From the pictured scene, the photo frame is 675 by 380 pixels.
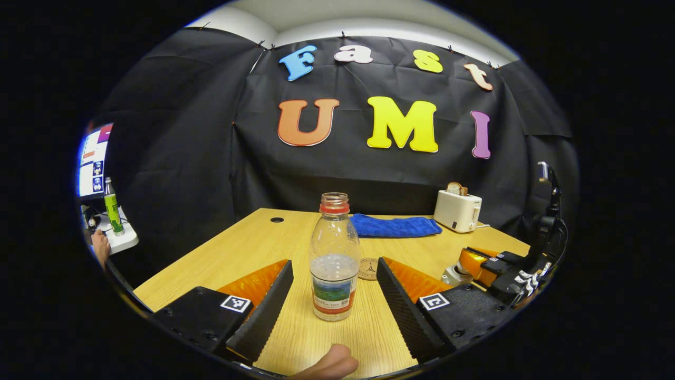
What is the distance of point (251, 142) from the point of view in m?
0.698

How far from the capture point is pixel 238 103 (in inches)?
26.04

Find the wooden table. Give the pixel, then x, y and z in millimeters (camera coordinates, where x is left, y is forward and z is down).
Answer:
(237,253), at (239, 323, 167)

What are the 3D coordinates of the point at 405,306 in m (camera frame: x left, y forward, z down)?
(-0.041, 0.070, 0.077)

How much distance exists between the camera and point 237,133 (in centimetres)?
69.2

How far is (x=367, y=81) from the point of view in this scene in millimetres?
640

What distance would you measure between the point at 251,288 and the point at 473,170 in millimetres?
951

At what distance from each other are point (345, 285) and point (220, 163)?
79.6 cm

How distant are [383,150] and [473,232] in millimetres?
549

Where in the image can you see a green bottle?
(112, 208)

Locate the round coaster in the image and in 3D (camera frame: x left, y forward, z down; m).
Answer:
(368,268), at (-0.067, 0.309, 0.180)

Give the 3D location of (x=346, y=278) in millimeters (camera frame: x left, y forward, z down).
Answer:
(-10, 141, 94)

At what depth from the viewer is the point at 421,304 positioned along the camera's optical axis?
0.204 feet

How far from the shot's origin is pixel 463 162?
63.4cm

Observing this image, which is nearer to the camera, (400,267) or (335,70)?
(400,267)

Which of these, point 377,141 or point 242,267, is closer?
point 242,267

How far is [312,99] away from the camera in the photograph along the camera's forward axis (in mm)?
685

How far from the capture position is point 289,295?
0.726 feet

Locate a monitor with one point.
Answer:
[92,161]

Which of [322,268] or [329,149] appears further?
[329,149]

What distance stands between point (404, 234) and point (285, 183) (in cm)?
54.5

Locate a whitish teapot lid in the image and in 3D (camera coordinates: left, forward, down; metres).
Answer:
[454,275], at (-0.188, 0.183, 0.151)

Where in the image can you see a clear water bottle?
(334, 258)
